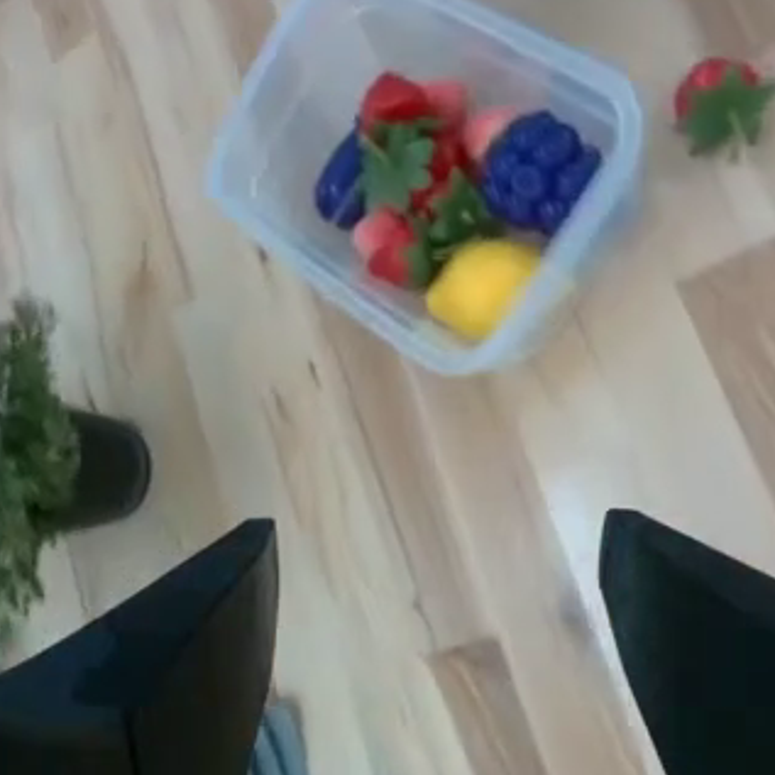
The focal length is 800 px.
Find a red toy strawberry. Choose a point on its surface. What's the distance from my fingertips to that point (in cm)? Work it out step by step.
Where the fingertips would meet: pixel (435, 550), depth ≈ 11.0 cm
Red toy strawberry: pixel (727, 96), depth ≈ 30.4 cm
Forward = object depth - fingertip depth = 30.4 - 11.0 = 19.4 cm
Right of the fingertips ≈ 13.1 cm
Down from the fingertips ≈ -14.1 cm
Distance = sqrt(forward^2 + right^2 + down^2) = sqrt(19.4^2 + 13.1^2 + (-14.1)^2) = 27.3 cm
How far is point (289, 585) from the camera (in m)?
0.424
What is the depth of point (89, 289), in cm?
51.8
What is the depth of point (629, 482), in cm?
34.0
